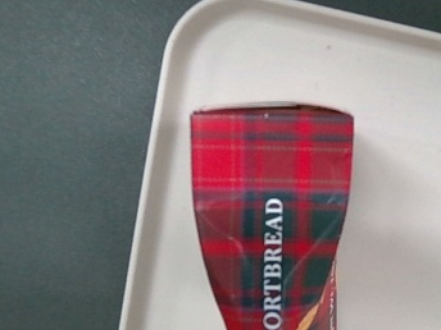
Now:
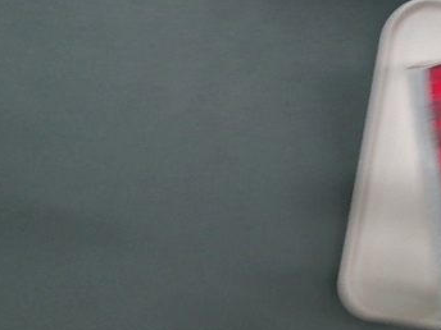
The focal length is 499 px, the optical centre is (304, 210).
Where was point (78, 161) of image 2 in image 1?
out of view
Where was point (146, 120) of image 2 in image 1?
out of view
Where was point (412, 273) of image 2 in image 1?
out of view
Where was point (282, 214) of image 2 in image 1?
out of view
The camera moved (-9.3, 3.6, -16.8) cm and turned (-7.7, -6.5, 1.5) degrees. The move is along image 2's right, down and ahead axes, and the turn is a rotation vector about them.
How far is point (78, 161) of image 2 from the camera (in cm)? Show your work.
Same point in image 1: out of view, so can't triangulate
Depth by eye ~ 41.3 cm
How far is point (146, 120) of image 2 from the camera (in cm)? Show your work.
Same point in image 1: out of view, so can't triangulate
Depth by eye ~ 40.4 cm
